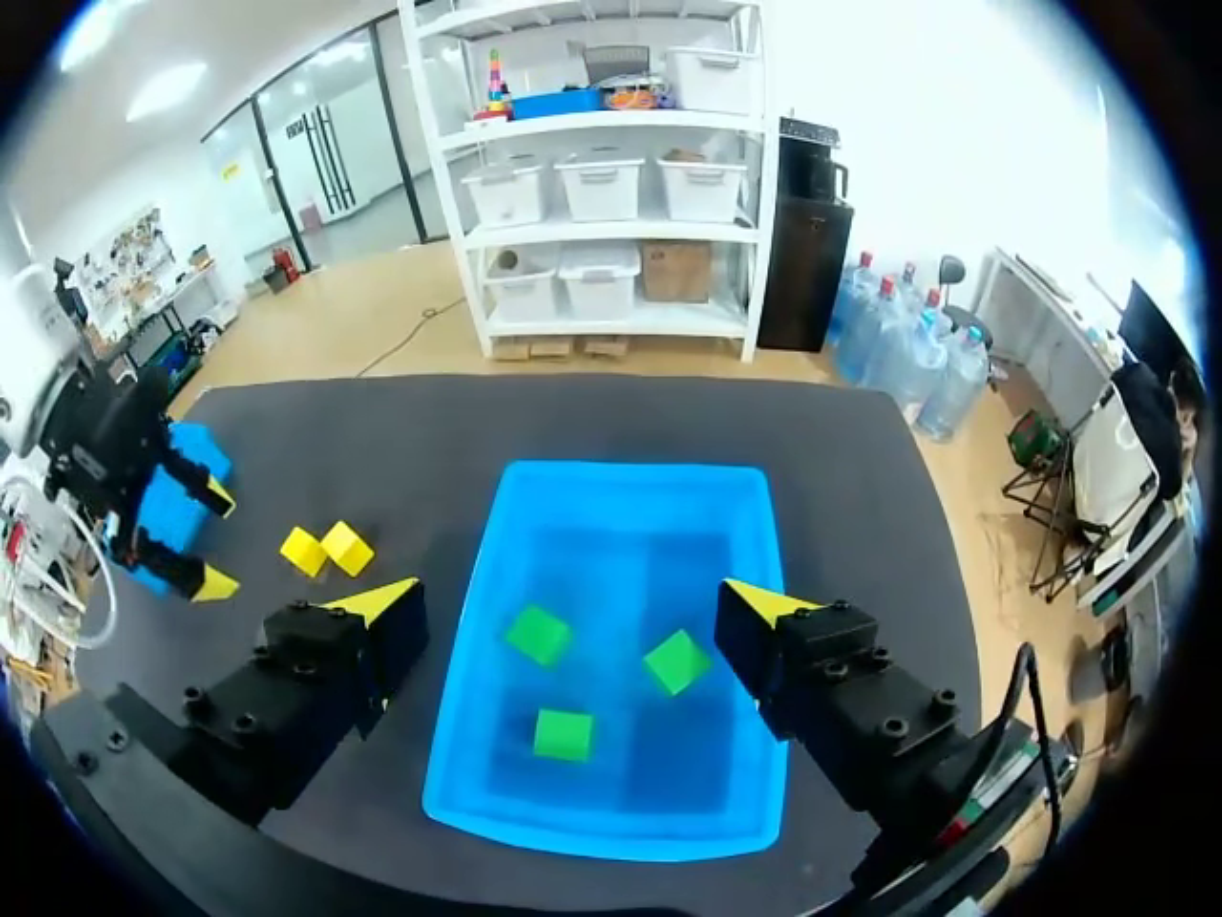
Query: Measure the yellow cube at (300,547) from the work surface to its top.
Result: 28 millimetres
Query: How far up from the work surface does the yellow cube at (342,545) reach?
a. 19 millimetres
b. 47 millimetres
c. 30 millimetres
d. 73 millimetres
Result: c
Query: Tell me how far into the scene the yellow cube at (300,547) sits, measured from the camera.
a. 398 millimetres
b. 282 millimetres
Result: b
